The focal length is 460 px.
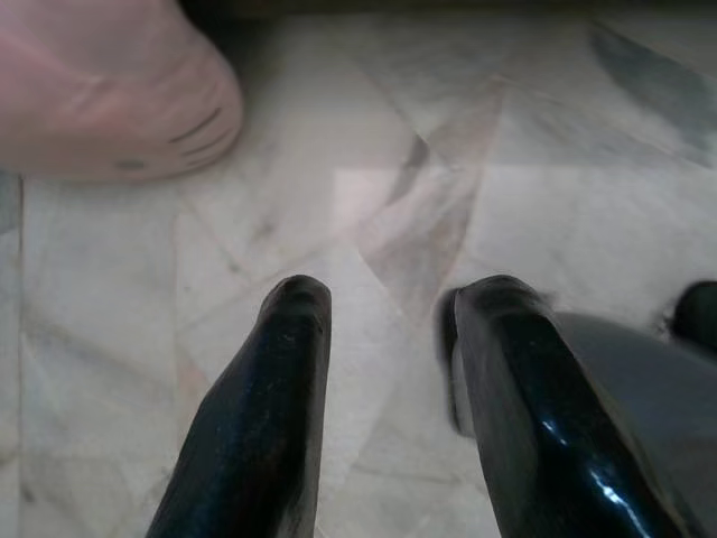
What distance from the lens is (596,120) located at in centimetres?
59.4

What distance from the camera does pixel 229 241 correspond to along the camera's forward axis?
67.2cm

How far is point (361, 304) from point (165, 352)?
0.314 m

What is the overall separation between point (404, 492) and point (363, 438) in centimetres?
9.3

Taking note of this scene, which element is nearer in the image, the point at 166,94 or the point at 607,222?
the point at 166,94

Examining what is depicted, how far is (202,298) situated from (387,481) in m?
0.377

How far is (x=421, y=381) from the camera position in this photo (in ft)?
2.053

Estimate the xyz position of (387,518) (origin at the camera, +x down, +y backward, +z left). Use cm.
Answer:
(35.4, -63.7, -3.3)

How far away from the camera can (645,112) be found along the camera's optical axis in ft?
1.921

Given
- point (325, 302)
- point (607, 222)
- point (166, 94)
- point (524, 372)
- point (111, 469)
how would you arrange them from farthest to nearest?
point (111, 469) > point (607, 222) > point (166, 94) > point (325, 302) > point (524, 372)

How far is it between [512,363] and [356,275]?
575 mm

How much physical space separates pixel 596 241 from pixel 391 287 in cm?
27.6

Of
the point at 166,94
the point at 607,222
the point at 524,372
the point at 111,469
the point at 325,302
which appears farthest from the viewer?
the point at 111,469

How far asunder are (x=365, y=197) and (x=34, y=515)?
0.743 meters

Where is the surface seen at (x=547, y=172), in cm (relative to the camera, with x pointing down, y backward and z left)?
(-12.7, -60.2, -24.4)

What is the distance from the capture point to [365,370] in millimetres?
639

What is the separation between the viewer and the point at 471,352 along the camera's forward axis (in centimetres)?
9.2

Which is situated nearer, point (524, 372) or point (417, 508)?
point (524, 372)

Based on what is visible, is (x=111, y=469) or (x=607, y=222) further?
(x=111, y=469)

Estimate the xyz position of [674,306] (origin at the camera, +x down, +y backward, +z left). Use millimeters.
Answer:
(50, -576, -397)

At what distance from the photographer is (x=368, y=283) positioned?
2.095ft

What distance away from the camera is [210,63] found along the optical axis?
49.1 centimetres

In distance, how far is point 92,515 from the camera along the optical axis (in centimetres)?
71.9
